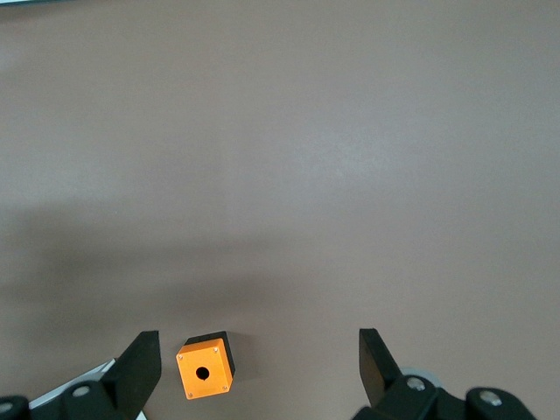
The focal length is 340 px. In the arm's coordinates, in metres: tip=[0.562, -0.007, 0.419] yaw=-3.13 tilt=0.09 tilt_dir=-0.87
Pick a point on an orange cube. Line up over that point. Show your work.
Orange cube: pixel (206, 368)
Going straight down, the gripper lands at: (288, 235)
Error right in the picture ≈ -0.129 m
Error up in the picture ≈ -0.208 m
Picture right, in the arm's axes = (cos(yaw), sin(yaw)) = (cos(-3.13), sin(-3.13)) = (-1.000, -0.012)
Picture up, in the arm's axes = (-sin(yaw), cos(yaw)) = (0.012, -1.000)
Move = error right * picture right + error up * picture up = -0.129 * (-1.000, -0.012) + (-0.208) * (0.012, -1.000) = (0.127, 0.210) m
Goal = tip + move = (0.562, -0.007) + (0.127, 0.210) = (0.689, 0.203) m
Distance to move = sqrt(0.127^2 + 0.210^2) = 0.245 m
Lined up before the move (within 0.02 m)? 0.245 >= 0.02, so no
